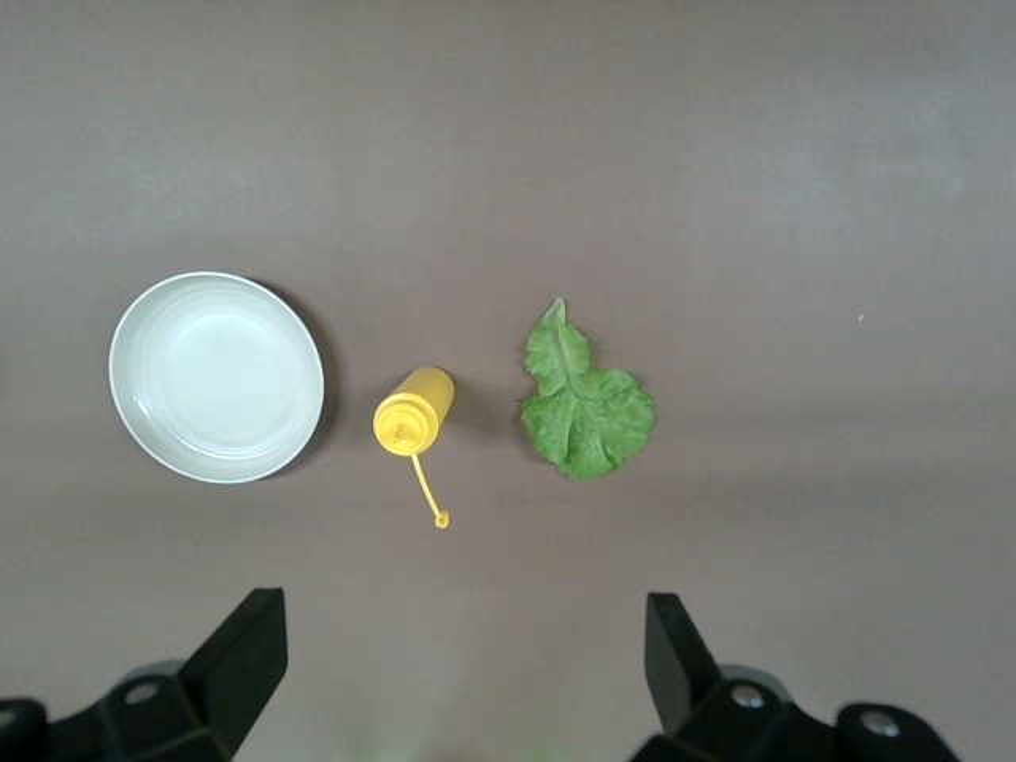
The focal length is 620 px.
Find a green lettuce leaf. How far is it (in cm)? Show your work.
Position in the image: (588, 416)
Edges: (527, 351), (626, 458)
Size in the image = √((626 - 527)² + (458 - 351)²) = 146 px
Physical size ≈ 14.0 cm
Distance = focal length · physical size / size in the image = 620 · 14.0 / 146 = 59.5 cm
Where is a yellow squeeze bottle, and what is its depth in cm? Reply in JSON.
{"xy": [410, 413], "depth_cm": 43.6}
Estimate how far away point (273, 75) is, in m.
0.534
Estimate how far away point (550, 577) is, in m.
0.623
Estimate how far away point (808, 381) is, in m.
0.582
